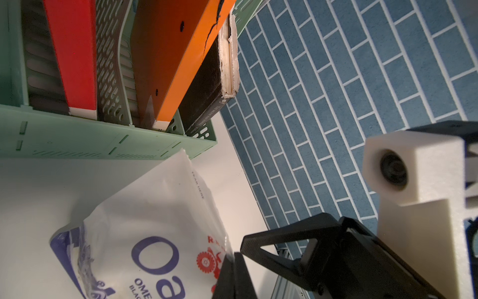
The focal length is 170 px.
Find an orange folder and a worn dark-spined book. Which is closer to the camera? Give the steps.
Orange folder: pixel (176, 28), depth ≈ 15.7 cm
Worn dark-spined book: pixel (214, 85), depth ≈ 18.4 cm
Depths: 15.7 < 18.4
Closer: orange folder
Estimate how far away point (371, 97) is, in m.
0.417
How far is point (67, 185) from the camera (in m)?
0.202
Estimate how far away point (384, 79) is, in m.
0.400
